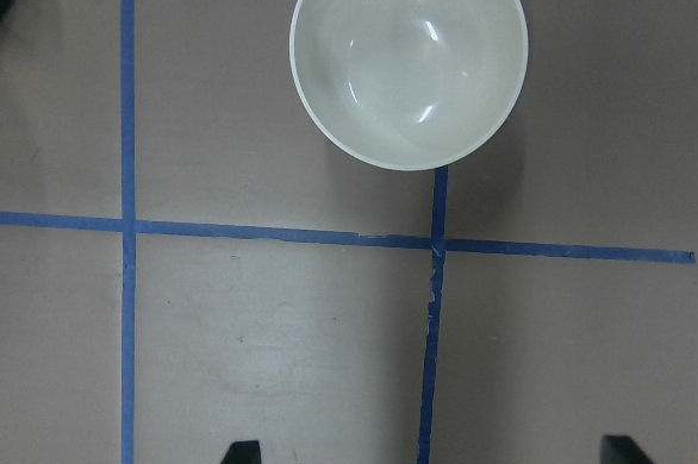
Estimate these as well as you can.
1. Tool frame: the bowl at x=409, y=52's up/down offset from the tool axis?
The bowl at x=409, y=52 is 17.7 cm up.
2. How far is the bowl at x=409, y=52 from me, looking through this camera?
I'd estimate 41.3 cm.
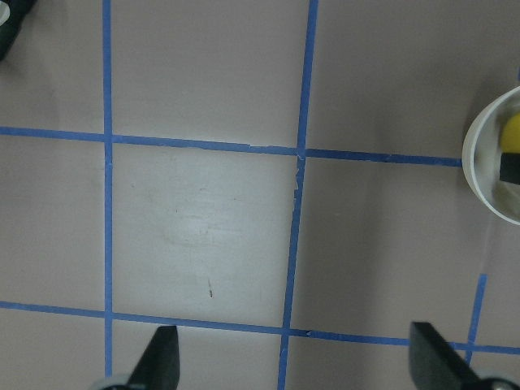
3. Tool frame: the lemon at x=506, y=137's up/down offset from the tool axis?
The lemon at x=506, y=137 is 9.3 cm up.
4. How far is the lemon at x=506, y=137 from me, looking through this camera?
I'd estimate 42.6 cm.
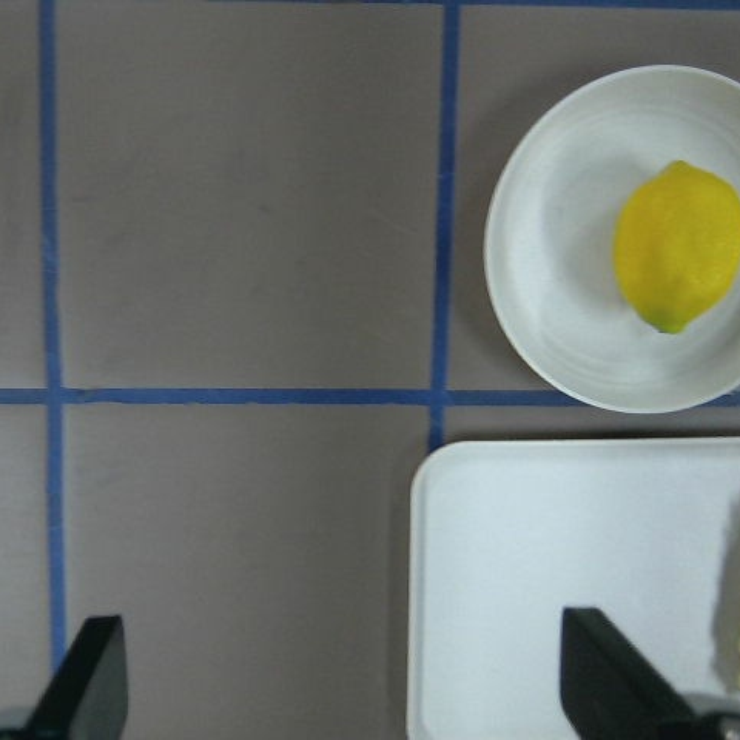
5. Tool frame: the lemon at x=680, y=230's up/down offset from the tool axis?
The lemon at x=680, y=230 is 10.7 cm up.
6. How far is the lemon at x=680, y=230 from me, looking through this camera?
I'd estimate 38.3 cm.
